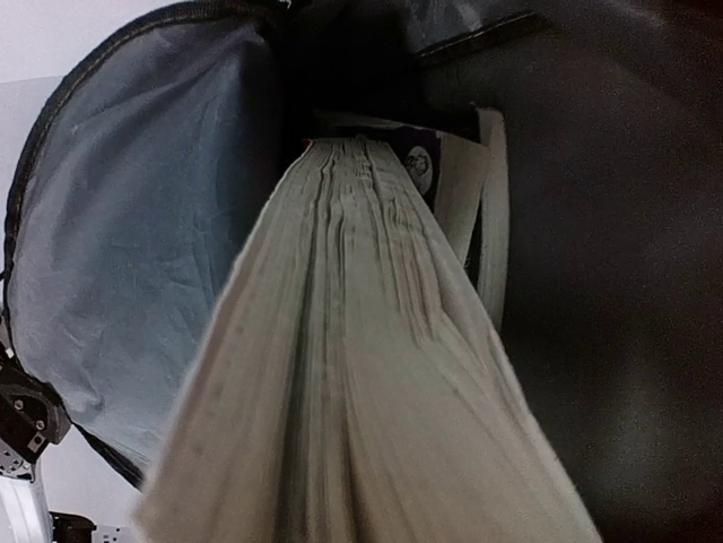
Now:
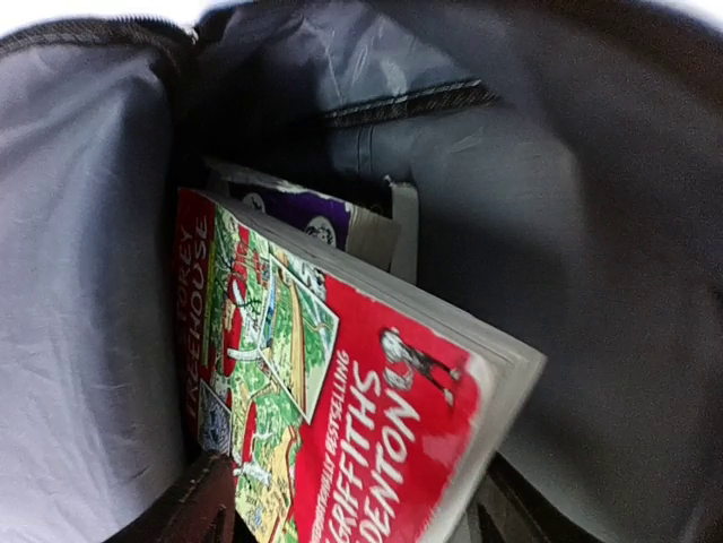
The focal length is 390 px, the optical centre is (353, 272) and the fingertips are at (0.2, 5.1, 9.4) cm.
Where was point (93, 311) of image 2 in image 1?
[229, 227]
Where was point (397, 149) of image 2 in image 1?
[480, 78]
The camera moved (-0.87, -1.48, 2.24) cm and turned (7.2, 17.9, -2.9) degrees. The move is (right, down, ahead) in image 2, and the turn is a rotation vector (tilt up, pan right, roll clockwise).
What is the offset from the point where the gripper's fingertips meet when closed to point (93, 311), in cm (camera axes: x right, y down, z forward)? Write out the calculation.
Same point in image 1: (229, 227)
Lens distortion: too large to triangulate
Depth ≈ 10.9 cm
Right of the camera ≈ -8.6 cm
Down from the camera ≈ 1.3 cm
From the fingertips = (right, down, depth) − fingertips = (-8.6, 1.3, 10.9) − (0.2, 5.1, 9.4) = (-8.8, -3.8, 1.5) cm
Would closing now pinch that exact spot? no
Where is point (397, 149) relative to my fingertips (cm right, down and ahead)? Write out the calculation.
Same point in image 1: (480, 78)
Lens distortion: too large to triangulate
Depth ≈ 16.2 cm
Right of the camera ≈ 1.9 cm
Down from the camera ≈ -5.3 cm
From the fingertips = (right, down, depth) − fingertips = (1.9, -5.3, 16.2) − (0.2, 5.1, 9.4) = (1.7, -10.4, 6.8) cm
Would closing now pinch that exact spot? no
